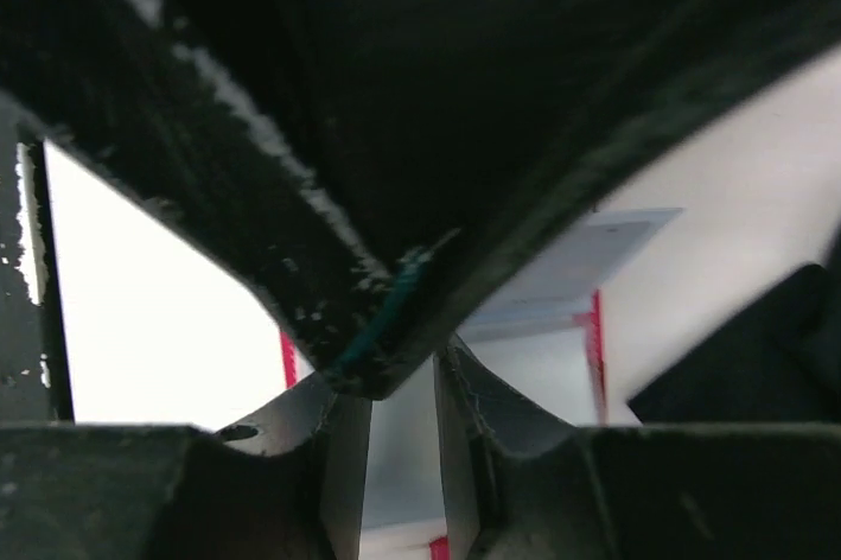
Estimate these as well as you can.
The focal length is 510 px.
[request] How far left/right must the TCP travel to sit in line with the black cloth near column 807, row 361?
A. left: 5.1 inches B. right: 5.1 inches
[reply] B
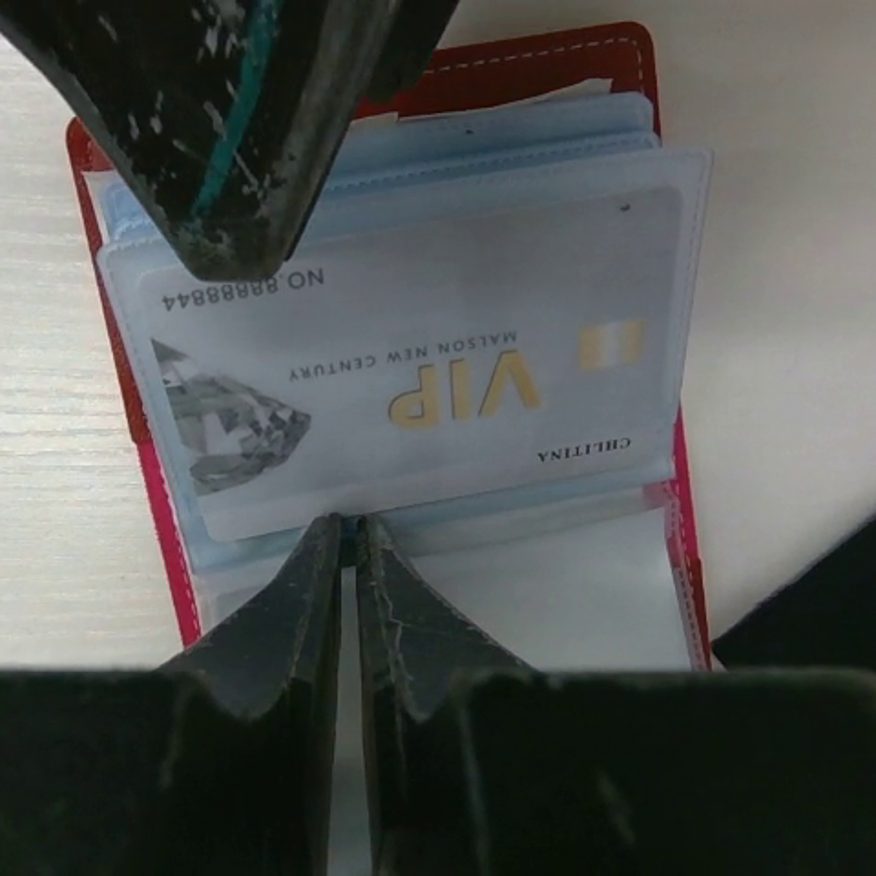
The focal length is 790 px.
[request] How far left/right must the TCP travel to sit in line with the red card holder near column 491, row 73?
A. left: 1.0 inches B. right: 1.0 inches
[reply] B
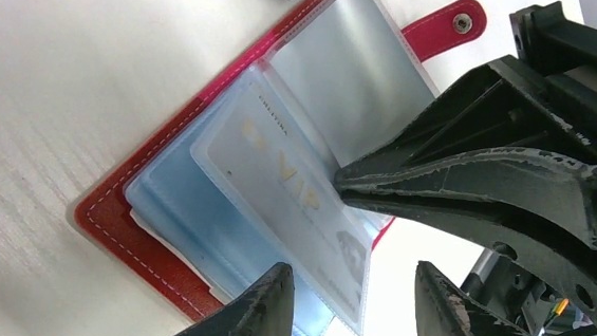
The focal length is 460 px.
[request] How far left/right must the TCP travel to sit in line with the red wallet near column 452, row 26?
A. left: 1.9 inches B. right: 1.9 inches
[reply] B
